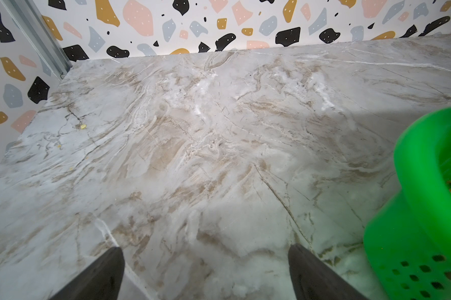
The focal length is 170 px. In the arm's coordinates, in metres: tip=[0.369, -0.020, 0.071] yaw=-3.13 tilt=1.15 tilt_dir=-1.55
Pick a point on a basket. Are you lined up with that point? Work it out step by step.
Basket: pixel (404, 218)
Where the gripper would land if lowered straight down: (207, 270)
Gap right in the image: about 0.117 m
Gap up in the image: about 0.016 m
Image right, in the arm's axes = (cos(yaw), sin(yaw)) = (cos(-3.13), sin(-3.13)) = (-1.000, -0.012)
Image up, in the arm's axes = (-sin(yaw), cos(yaw)) = (0.012, -1.000)
Move = gap right * image right + gap up * image up = 0.117 * (-1.000, -0.012) + 0.016 * (0.012, -1.000) = (-0.117, -0.017) m
Target = tip + move = (0.369, -0.020) + (-0.117, -0.017) = (0.252, -0.037) m
Distance to move = sqrt((-0.117)^2 + (-0.017)^2) = 0.118 m
Lined up (within 0.02 m)? 0.118 >= 0.02, so no
